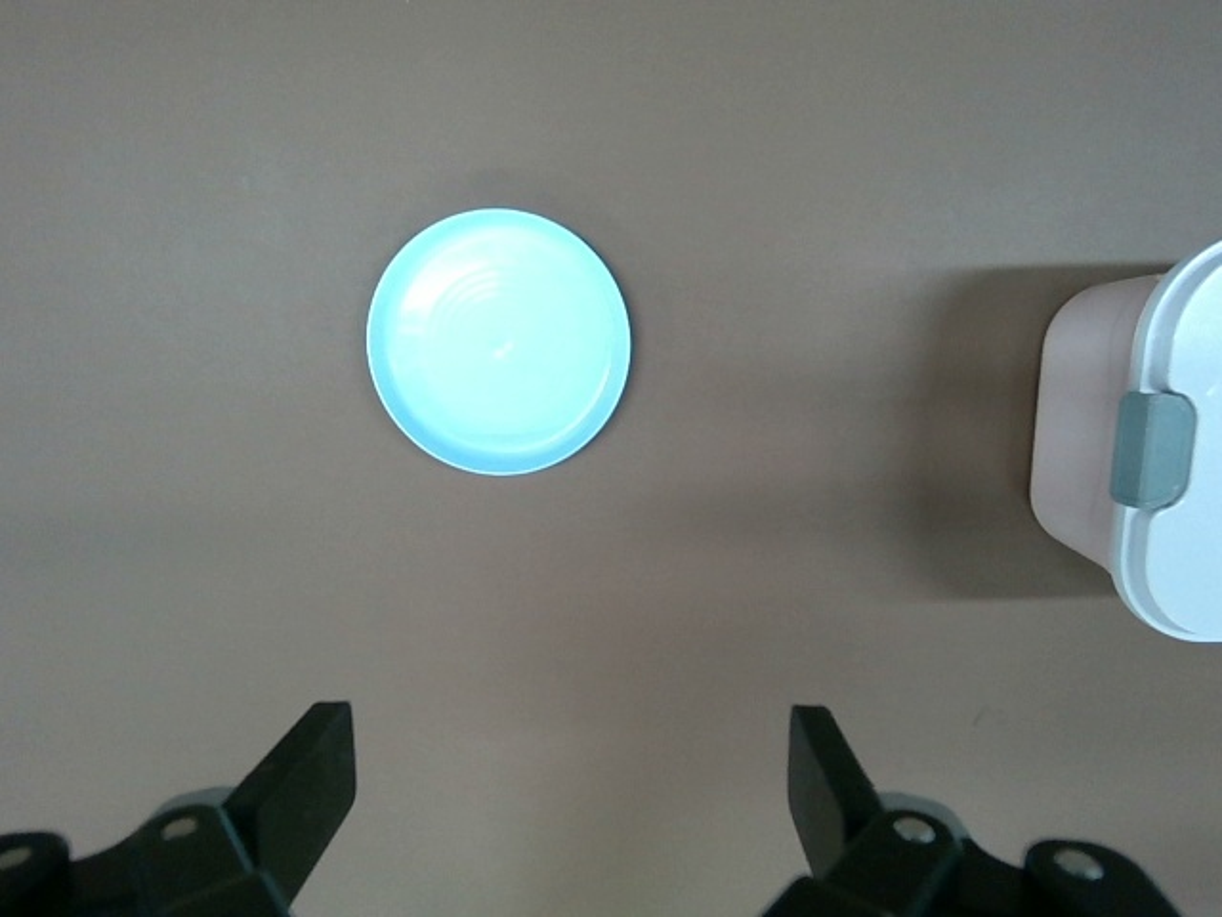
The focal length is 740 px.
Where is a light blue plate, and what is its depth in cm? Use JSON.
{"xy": [499, 316], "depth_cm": 52.8}
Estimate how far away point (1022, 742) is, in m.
0.615
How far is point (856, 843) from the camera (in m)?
0.106
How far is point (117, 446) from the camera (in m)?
0.542
